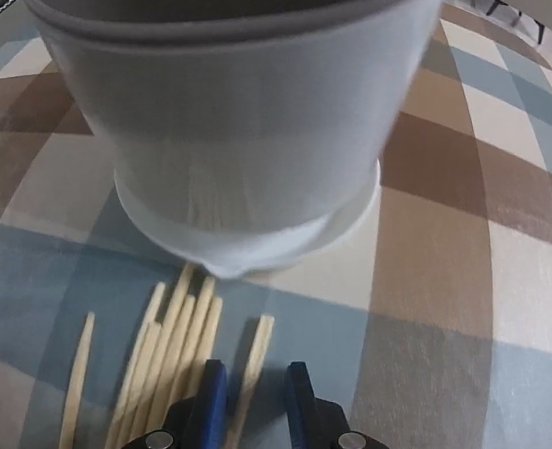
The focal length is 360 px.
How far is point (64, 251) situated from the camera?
0.467 feet

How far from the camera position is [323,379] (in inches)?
4.83

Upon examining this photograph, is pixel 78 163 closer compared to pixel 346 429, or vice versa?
pixel 346 429

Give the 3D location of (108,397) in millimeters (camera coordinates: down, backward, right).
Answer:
(64, -112, -64)

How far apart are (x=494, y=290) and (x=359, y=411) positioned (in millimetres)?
89

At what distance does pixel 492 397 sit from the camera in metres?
0.120

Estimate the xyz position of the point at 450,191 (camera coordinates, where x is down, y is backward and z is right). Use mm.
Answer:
(-20, -173, 92)

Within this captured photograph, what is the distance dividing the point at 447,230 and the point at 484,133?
9.6 cm

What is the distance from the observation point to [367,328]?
13.4 cm

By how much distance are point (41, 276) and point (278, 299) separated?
10.8 cm

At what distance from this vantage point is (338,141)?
8.4 centimetres

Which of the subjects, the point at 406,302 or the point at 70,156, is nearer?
the point at 406,302

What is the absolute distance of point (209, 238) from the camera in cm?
12.0

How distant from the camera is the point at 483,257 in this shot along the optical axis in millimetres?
155

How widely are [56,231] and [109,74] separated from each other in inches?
4.66

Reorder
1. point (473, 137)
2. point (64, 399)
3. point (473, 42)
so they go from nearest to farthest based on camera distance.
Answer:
point (64, 399) < point (473, 137) < point (473, 42)

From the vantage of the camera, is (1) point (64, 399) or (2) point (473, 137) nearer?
(1) point (64, 399)

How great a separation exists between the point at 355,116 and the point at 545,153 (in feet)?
0.736

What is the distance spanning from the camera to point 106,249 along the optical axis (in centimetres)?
14.4

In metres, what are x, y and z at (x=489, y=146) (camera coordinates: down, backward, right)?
(-0.055, -0.197, 0.138)

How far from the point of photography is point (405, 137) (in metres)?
0.191

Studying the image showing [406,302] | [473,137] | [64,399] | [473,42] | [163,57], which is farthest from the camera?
[473,42]

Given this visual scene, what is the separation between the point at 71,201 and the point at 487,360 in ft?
0.688
